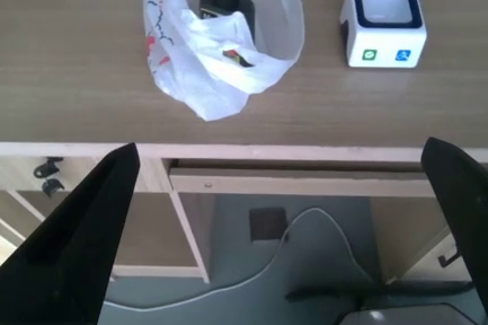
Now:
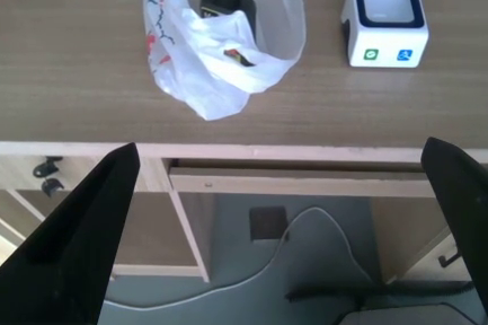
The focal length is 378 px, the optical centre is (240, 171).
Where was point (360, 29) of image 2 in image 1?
[358, 30]
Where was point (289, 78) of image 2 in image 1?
[287, 78]
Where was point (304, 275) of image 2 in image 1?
[304, 276]
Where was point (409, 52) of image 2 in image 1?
[407, 52]
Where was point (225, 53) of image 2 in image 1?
[224, 54]
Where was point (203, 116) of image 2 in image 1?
[202, 117]
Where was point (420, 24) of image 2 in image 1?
[418, 24]
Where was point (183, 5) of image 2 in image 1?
[182, 6]
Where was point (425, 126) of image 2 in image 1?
[424, 126]
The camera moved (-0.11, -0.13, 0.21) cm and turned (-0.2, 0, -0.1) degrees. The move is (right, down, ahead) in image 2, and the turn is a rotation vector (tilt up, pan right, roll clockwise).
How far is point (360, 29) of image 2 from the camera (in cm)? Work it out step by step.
Match in image 1: (358, 30)
Lens distortion: small
Without the rotation = (358, 30) rotated by (0.2, 0, 0.1) degrees = (358, 29)
Disparity in x = 358 - 360 = -2 px, too small to triangulate
Depth ≈ 46.5 cm
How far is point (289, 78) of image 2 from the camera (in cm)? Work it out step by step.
Match in image 1: (287, 78)
Lens distortion: small
Without the rotation = (287, 78) rotated by (0.2, 0, 0.1) degrees = (287, 77)
Disparity in x = 287 - 289 = -2 px, too small to triangulate
Depth ≈ 49.6 cm
